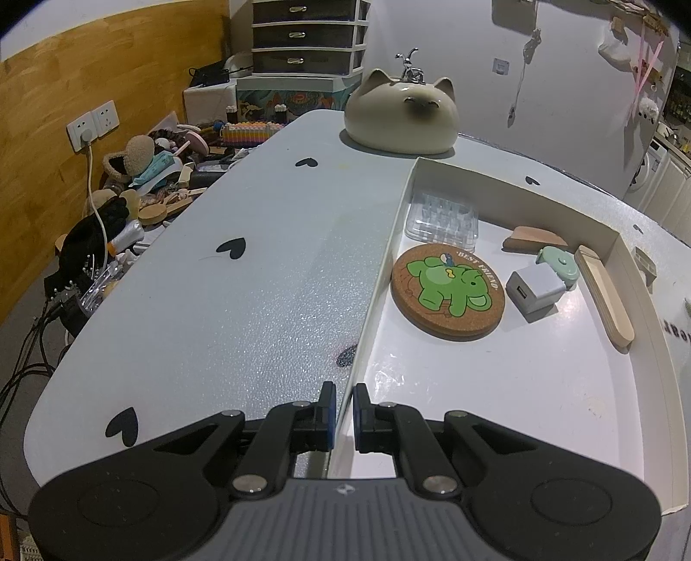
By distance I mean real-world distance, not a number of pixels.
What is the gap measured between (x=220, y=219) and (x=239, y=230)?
1.26 inches

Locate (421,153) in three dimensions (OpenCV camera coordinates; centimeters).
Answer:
(10.9, -22.8, 40.6)

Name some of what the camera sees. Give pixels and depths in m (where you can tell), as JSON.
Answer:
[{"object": "clear plastic case", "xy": [442, 217]}, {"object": "round cork coaster", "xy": [446, 291], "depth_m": 0.237}, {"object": "brown wedge", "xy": [535, 240], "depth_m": 0.283}, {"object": "grey cube charger", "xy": [535, 294], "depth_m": 0.224}, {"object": "cream cat-shaped ornament", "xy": [400, 114], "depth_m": 0.359}, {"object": "wall socket", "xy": [91, 124]}]

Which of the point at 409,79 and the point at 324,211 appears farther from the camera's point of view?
the point at 409,79

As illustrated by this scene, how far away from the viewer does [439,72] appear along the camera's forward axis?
0.813 m

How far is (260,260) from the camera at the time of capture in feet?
0.861

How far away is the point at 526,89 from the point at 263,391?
116.6 cm

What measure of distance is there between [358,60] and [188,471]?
3.666 feet

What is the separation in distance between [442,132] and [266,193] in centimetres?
25.9

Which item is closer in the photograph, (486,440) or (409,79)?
(486,440)

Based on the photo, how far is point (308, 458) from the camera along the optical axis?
6.65 inches

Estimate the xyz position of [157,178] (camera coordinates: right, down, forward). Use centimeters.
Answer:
(-45.9, -33.6, 64.3)

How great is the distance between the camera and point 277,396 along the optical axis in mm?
191

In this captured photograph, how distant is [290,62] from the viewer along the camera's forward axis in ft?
2.391

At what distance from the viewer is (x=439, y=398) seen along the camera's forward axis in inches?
7.67

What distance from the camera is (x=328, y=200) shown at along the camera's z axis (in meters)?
0.321

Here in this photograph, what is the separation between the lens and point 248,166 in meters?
0.367

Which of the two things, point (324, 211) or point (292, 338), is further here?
point (324, 211)
